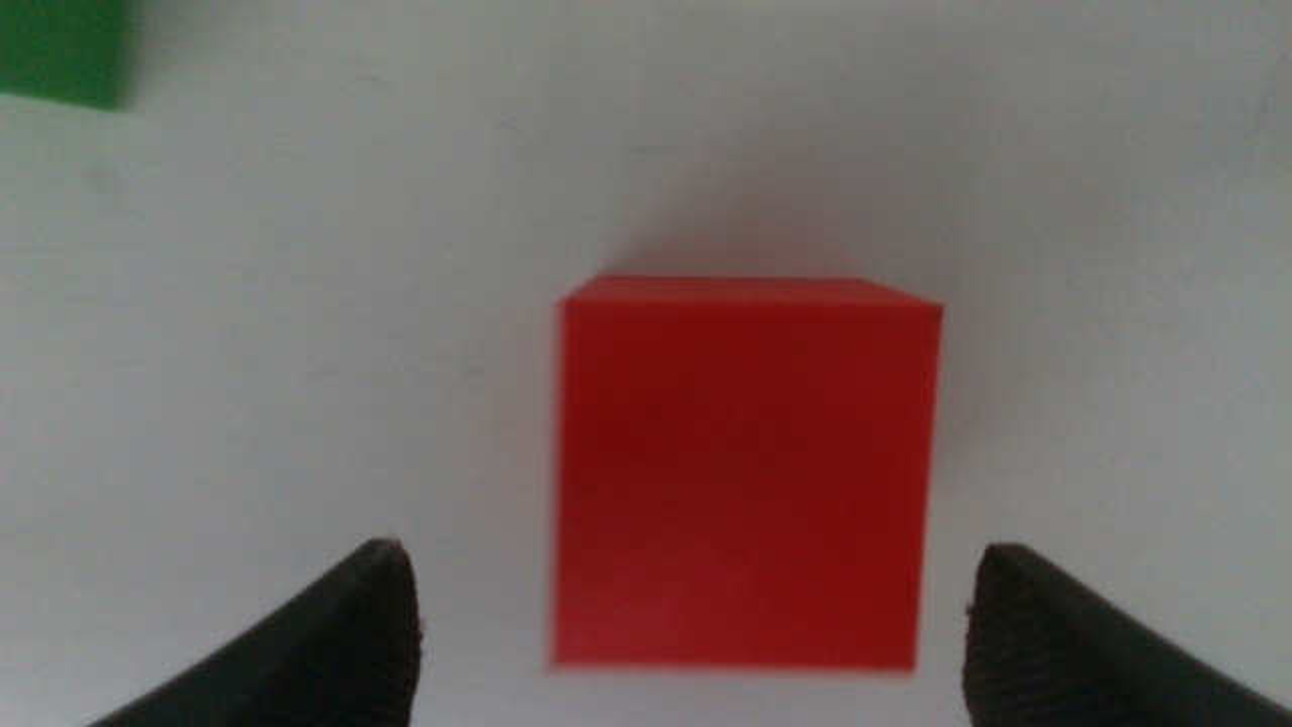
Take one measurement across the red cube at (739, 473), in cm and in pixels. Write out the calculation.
Physical span ≈ 4.6 cm
Endpoints: (560, 469), (927, 478)
Span in pixels = √((927 − 560)² + (478 − 469)²) = 367 px
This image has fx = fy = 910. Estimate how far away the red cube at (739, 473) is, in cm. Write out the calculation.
Distance = focal length × physical span / span in pixels = 910 × 4.6 / 367 = 11.4 cm
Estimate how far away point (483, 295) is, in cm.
16.6
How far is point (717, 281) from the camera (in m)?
0.16
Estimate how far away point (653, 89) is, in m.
0.16
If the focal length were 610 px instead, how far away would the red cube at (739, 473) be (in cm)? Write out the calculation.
Distance = focal length × physical span / span in pixels = 610 × 4.6 / 367 = 7.6 cm
